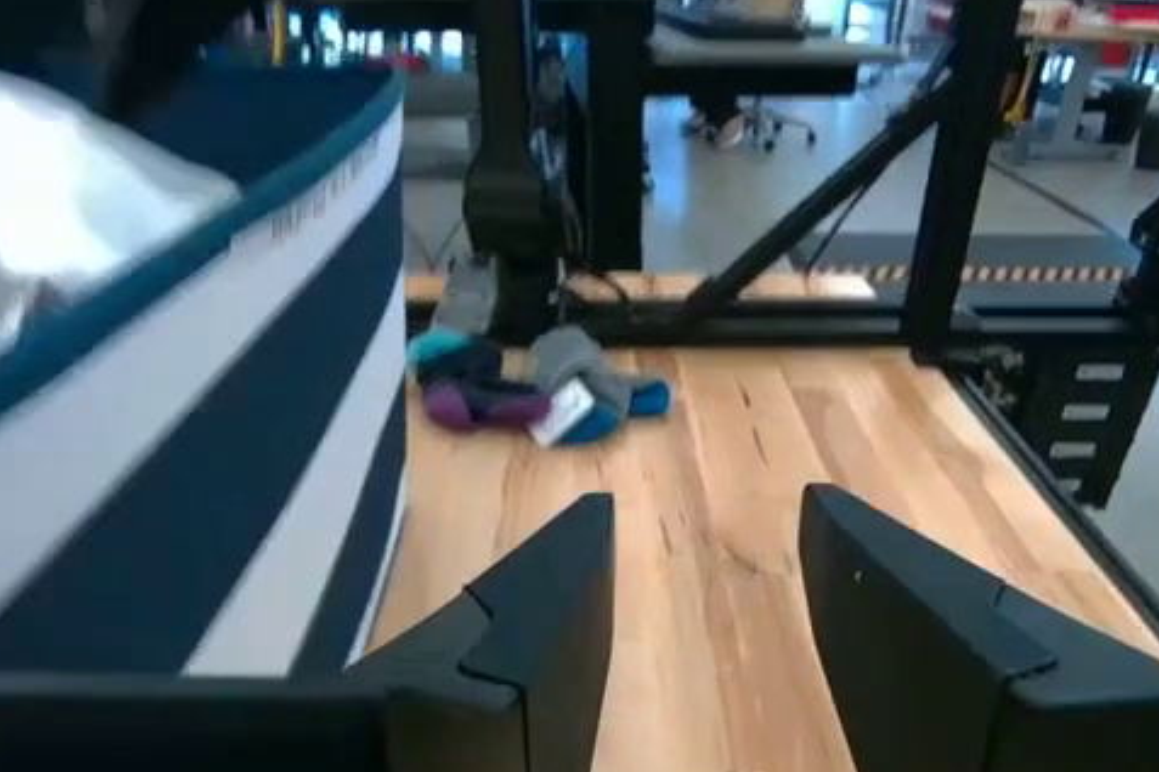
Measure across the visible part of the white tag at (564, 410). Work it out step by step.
Real size ≈ 5.3 cm
Endpoints: (535, 440), (586, 388)
Size in pixels = √((586 - 535)² + (440 - 388)²) = 73 px
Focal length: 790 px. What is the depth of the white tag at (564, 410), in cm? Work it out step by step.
Distance from the camera = focal length · real size / size in pixels = 790 · 5.3 / 73 = 57.4 cm
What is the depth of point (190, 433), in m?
0.186
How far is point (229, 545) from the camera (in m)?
0.214
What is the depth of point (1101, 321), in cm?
74.0
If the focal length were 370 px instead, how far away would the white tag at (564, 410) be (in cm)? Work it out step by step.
Distance from the camera = focal length · real size / size in pixels = 370 · 5.3 / 73 = 26.9 cm
